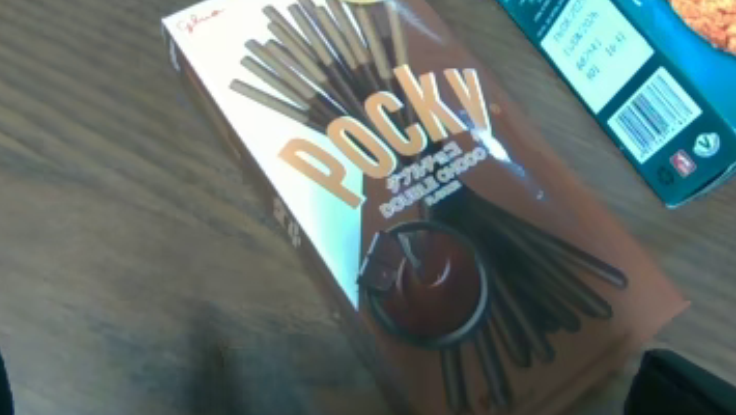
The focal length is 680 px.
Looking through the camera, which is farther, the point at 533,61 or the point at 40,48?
the point at 533,61

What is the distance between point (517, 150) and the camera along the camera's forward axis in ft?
0.625

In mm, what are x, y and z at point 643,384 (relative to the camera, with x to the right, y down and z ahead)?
(37, 24, 98)

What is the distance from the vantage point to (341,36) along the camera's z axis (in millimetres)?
196

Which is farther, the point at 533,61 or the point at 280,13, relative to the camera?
the point at 533,61

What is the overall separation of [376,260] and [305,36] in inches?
2.77

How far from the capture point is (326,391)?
18.0 centimetres

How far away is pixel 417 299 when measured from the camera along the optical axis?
0.170 m

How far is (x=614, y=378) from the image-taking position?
19.7 centimetres

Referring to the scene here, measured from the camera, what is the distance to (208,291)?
18.5cm

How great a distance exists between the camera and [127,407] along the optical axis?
169mm

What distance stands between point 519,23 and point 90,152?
0.502ft

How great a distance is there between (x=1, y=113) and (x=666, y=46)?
198 mm

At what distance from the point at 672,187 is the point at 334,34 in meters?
0.115

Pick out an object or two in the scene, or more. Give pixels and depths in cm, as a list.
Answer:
- Pocky box [423,218]: 17.8 cm

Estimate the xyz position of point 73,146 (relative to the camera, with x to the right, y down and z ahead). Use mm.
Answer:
(-88, -18, 195)

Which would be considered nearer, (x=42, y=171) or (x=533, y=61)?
(x=42, y=171)

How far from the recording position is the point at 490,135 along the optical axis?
0.190 metres
